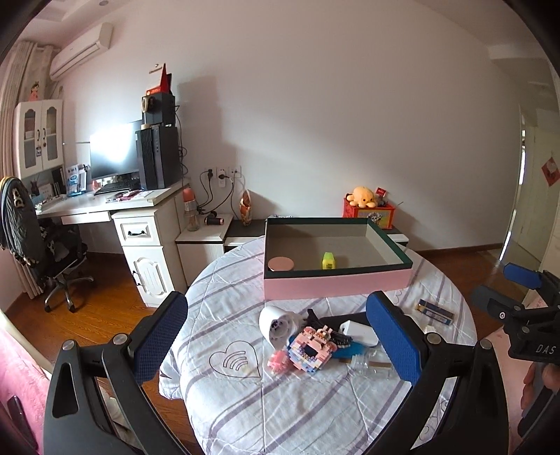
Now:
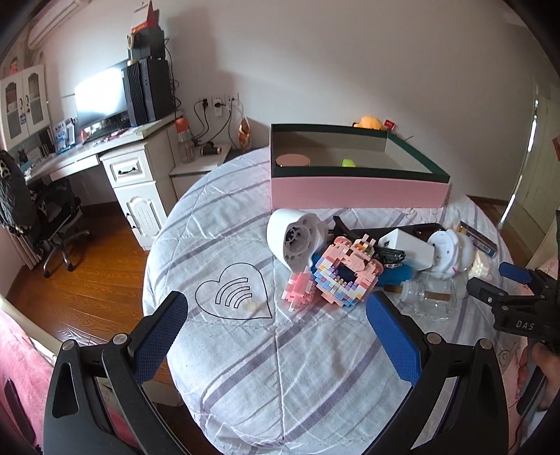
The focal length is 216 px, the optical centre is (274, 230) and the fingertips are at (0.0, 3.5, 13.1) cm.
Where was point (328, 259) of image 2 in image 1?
[297, 342]
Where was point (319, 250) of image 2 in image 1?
[294, 334]
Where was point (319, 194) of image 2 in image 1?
[300, 289]
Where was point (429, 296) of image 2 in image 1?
[375, 364]
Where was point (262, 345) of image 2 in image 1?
[253, 393]
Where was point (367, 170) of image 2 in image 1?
[339, 270]
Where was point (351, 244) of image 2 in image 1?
[314, 332]
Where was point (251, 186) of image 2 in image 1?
[249, 278]
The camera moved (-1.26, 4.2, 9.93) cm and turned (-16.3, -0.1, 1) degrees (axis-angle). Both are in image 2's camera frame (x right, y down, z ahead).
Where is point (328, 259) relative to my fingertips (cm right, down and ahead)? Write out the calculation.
Same point in image 1: (297, 342)
Lens distortion: too large to triangulate
Depth ≈ 17.0 cm
Right of the camera = (x − centre x) × depth / focal length = (328 − 274) × 17.0 / 216 = 4.2 cm
Down from the camera = (y − centre y) × depth / focal length = (259 − 230) × 17.0 / 216 = 2.3 cm
Offset = (right, down, depth) − fingertips = (4.2, 2.3, 17.0) − (0.0, 3.5, 13.1) = (4.2, -1.2, 3.9) cm
Would the fingertips close on that exact spot? no
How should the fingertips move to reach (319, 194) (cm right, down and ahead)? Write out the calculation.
Same point in image 1: (300, 289)
Lens distortion: too large to triangulate
Depth ≈ 26.5 cm
Right of the camera ≈ 5.6 cm
Down from the camera ≈ -4.6 cm
Offset = (right, down, depth) − fingertips = (5.6, -4.6, 26.5) − (0.0, 3.5, 13.1) = (5.6, -8.1, 13.4) cm
Would the fingertips close on that exact spot? no
